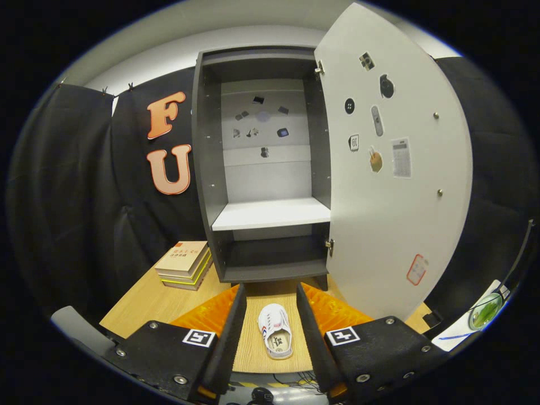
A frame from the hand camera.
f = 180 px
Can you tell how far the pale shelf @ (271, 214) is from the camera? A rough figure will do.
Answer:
Around 21 in.
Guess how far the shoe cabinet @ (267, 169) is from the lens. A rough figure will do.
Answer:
I'd estimate 27 in.
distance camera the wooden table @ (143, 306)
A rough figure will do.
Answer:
It's about 16 in away.
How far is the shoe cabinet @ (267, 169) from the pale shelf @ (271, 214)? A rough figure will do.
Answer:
I get 10 in.
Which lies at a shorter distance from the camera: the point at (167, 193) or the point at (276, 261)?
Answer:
The nearer one is the point at (276, 261).
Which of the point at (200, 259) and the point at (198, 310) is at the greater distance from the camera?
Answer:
It would be the point at (200, 259).
